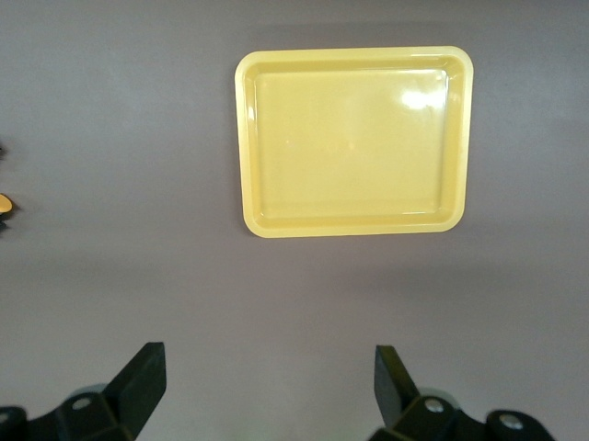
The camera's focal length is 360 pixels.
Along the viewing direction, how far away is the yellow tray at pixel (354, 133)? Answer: Its depth is about 21.2 in.
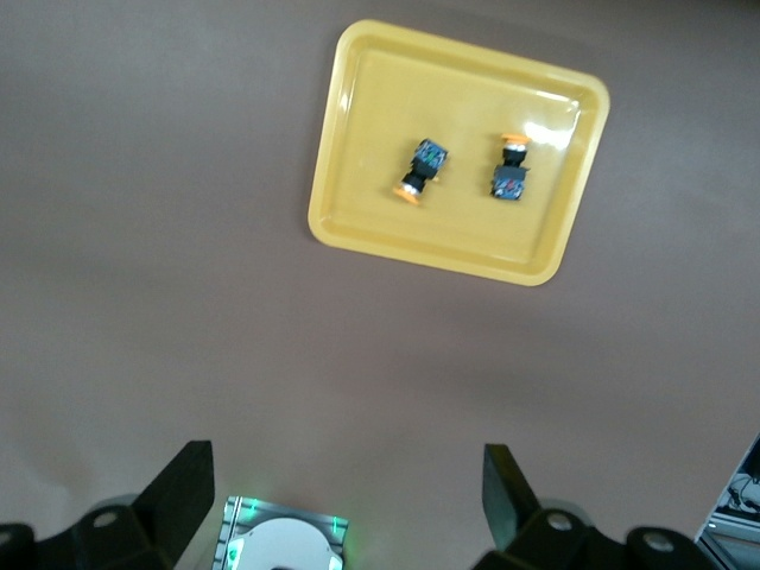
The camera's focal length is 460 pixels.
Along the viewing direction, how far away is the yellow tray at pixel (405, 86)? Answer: Its depth is about 22.2 in.
